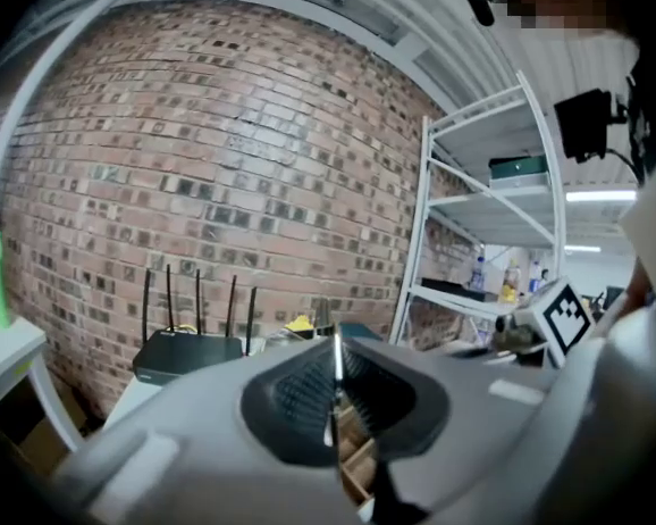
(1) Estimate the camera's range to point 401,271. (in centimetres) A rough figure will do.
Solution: 78
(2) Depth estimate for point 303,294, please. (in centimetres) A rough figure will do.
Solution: 60
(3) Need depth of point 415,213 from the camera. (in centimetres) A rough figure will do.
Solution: 73
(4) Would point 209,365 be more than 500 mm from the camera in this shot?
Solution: No
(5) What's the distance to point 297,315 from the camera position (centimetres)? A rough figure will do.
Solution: 60
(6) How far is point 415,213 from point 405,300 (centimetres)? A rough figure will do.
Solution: 41
